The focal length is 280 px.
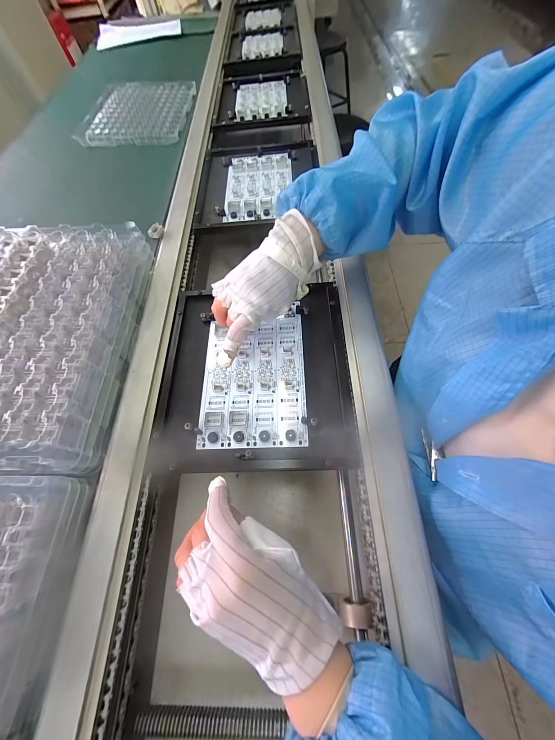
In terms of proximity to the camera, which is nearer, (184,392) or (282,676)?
(282,676)

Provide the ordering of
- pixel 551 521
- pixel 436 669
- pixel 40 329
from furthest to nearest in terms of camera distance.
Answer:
pixel 40 329 > pixel 436 669 > pixel 551 521

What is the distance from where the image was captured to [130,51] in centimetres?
101.8

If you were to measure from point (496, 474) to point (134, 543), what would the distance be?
13.20 inches

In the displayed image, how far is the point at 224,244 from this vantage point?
60.6 centimetres

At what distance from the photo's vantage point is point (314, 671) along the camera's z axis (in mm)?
178

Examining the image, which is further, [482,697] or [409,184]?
[482,697]

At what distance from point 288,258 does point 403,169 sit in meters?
0.153

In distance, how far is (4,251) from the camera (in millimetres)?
386

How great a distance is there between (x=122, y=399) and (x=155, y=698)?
319 mm

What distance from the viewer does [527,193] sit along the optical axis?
0.199 meters

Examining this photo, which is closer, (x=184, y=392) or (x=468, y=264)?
(x=468, y=264)

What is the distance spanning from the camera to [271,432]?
12.76 inches

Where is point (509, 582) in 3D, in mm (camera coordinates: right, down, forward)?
(166, 152, 199)

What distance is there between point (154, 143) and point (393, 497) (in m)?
0.835

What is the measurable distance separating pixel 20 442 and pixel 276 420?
0.854 ft

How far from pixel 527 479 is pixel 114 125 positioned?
964 millimetres

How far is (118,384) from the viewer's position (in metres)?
0.347

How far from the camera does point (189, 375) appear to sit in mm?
372

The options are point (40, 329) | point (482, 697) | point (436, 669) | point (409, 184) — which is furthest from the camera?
point (482, 697)

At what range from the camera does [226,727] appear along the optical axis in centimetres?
26.8

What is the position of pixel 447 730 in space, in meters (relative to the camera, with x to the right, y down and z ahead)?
(0.111, 0.236, 0.182)

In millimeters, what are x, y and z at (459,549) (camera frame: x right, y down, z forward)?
(159, 157, 244)
